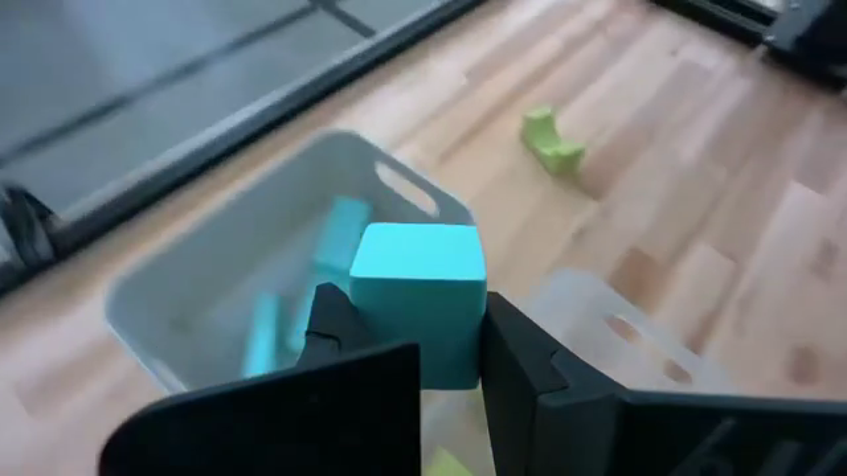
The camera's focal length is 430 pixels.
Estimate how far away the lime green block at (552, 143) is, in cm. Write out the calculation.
Actual span ≈ 7.4 cm
Opposite edges: (527, 113), (576, 171)
Span in pixels = √((576 − 527)² + (171 − 113)²) = 76 px
Distance from the camera = focal length × actual span ÷ span in pixels = 430 × 7.4 ÷ 76 = 41.9 cm
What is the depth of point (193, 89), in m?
1.677
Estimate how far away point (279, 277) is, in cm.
33.1
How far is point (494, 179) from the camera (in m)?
0.405
